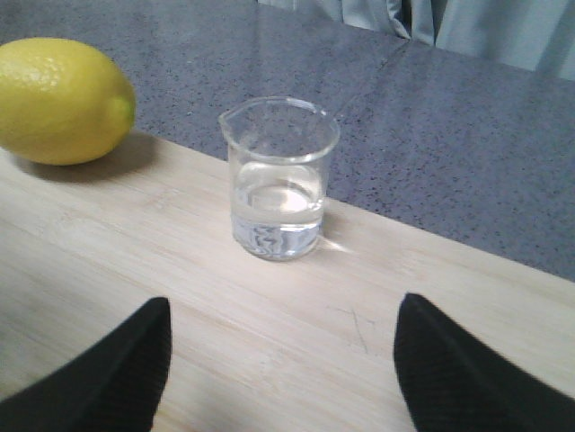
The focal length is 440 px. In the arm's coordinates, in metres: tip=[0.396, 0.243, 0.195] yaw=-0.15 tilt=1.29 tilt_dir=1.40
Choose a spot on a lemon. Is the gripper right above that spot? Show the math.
Lemon: pixel (66, 99)
Spot straight below the gripper: (288, 424)
Offset right in the picture ~ -0.104 m
Offset up in the picture ~ 0.125 m
Picture right, in the arm's axes = (cos(yaw), sin(yaw)) = (cos(-0.15), sin(-0.15)) = (0.989, -0.149)
Picture up, in the arm's axes = (-sin(yaw), cos(yaw)) = (0.149, 0.989)
Move = offset right * picture right + offset up * picture up = -0.104 * (0.989, -0.149) + 0.125 * (0.149, 0.989) = (-0.084, 0.139) m
New position = tip + move = (0.396, 0.243) + (-0.084, 0.139) = (0.312, 0.382) m
Distance to move = sqrt((-0.084)**2 + 0.139**2) = 0.162 m
Lined up (within 0.02 m)? 0.162 >= 0.02, so no
